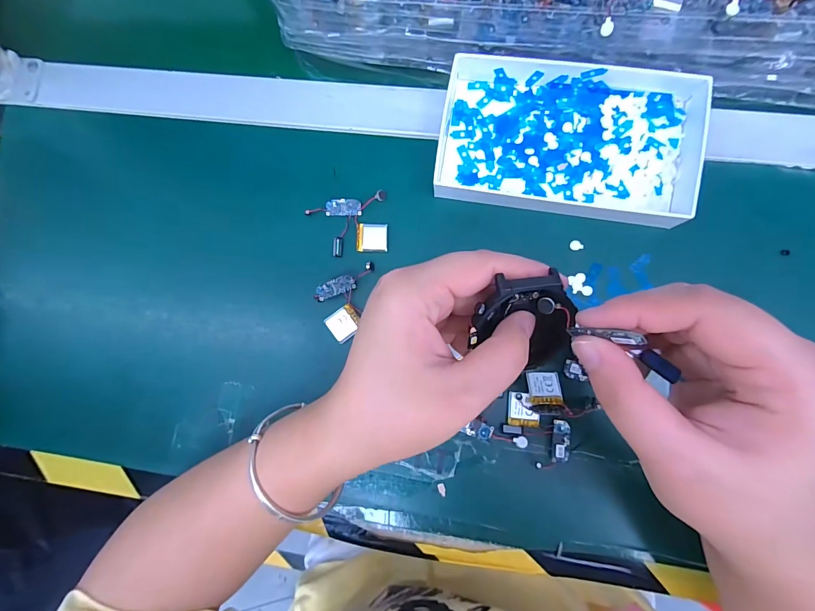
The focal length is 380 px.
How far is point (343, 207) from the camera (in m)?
0.290
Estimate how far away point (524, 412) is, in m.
0.259
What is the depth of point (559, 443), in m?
0.256
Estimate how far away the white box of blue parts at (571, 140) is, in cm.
27.2
